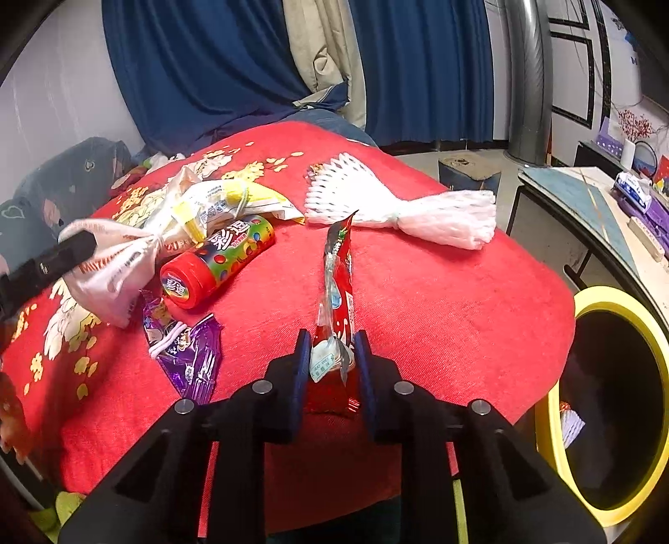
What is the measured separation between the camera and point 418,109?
1497mm

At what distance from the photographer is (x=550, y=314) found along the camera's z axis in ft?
0.376

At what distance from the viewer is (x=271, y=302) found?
0.489ft

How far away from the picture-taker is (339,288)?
12.1cm

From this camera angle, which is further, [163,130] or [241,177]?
[163,130]

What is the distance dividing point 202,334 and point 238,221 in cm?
9.7

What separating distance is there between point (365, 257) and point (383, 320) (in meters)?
0.051

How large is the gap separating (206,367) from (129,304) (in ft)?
0.249

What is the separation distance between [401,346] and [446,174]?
1233mm

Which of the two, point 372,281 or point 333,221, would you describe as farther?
point 333,221

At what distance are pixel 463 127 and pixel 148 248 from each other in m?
2.211

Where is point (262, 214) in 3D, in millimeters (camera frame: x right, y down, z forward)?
(-58, -50, 204)

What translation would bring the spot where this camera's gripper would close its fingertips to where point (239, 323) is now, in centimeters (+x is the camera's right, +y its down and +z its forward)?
(-5.5, -0.9, 1.1)

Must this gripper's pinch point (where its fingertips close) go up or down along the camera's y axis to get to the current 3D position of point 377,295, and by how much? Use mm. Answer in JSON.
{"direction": "up", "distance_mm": 25}

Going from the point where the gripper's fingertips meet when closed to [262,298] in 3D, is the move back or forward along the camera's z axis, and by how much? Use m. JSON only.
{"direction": "forward", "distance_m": 0.023}

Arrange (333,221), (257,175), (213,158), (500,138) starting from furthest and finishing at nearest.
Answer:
1. (500,138)
2. (213,158)
3. (257,175)
4. (333,221)

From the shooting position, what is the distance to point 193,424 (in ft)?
0.185

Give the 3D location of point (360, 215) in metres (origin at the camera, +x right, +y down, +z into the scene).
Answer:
(0.021, -0.044, 0.184)

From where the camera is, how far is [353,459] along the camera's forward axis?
0.087m

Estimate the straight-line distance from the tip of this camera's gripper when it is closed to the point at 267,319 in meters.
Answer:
0.041

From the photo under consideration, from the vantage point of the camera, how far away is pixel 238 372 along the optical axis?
0.386ft

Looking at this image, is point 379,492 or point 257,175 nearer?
point 379,492

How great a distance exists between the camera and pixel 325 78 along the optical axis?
119.1cm

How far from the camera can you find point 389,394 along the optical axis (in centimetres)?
7.5

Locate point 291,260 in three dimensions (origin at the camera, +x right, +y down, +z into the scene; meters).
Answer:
(-0.029, -0.010, 0.177)

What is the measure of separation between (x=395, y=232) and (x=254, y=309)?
0.111 metres

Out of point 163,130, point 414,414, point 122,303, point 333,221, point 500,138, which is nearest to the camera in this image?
point 414,414
